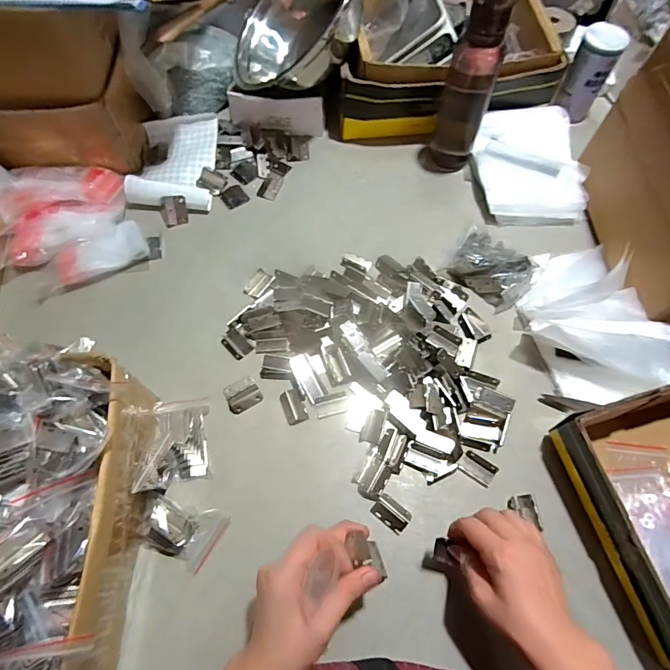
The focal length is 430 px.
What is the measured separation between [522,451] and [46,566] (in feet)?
1.611

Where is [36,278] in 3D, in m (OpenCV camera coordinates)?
(-0.412, -0.075, 0.593)

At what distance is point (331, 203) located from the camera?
695mm

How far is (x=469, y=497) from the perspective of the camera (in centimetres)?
48.5

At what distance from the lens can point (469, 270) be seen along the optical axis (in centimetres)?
60.5

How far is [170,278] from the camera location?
61.9 centimetres

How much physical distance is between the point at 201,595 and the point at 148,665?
0.078 meters

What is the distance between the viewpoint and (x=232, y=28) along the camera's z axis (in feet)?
2.658

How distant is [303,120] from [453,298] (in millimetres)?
394

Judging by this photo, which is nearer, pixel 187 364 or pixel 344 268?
pixel 187 364

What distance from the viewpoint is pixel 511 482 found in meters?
0.493

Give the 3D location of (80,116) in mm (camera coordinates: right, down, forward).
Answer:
(-352, -299, 611)

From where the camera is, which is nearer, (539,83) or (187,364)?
(187,364)

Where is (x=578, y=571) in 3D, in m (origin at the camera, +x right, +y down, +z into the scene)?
(0.263, 0.257, 0.458)

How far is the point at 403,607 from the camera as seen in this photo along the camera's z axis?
1.403ft

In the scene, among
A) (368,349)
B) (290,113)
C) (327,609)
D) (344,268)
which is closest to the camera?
(327,609)

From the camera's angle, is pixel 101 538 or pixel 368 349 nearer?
pixel 101 538

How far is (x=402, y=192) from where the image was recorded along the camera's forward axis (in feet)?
2.338

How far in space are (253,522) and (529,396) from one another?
367mm

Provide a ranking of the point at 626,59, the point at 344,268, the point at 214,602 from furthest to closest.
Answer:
the point at 626,59 > the point at 344,268 > the point at 214,602

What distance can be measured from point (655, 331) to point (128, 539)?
655 millimetres

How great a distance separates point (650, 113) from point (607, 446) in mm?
416

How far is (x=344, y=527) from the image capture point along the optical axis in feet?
1.314
